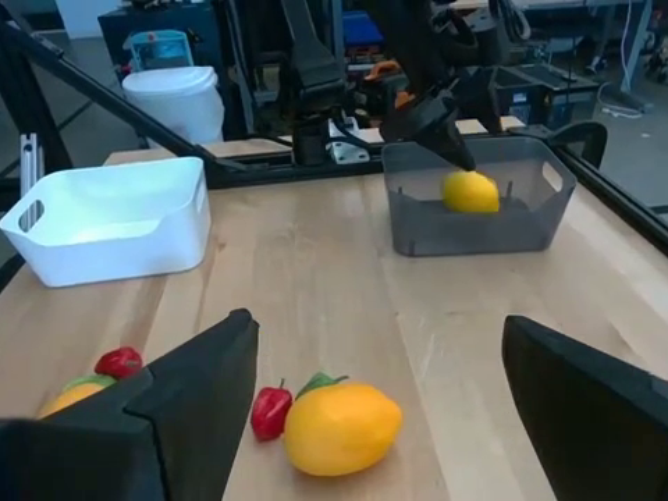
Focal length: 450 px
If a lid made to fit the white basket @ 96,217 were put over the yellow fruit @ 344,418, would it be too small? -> no
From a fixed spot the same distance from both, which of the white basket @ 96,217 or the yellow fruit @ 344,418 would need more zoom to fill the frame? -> the yellow fruit
